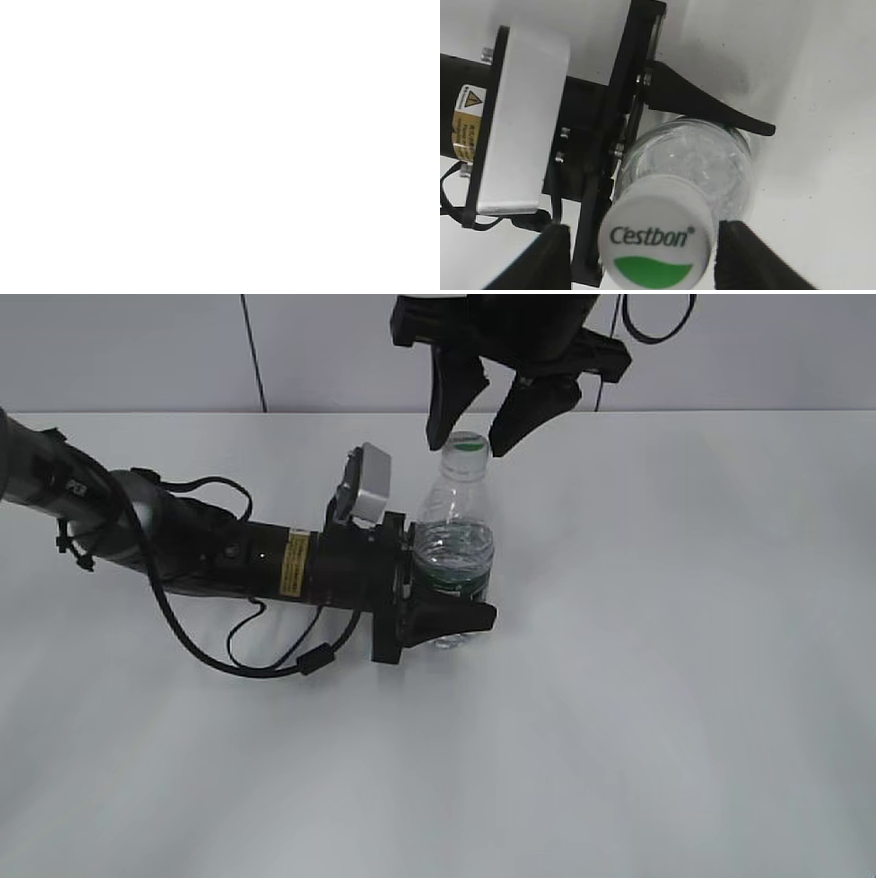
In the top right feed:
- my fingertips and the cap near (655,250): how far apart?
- Roughly 0.7 centimeters
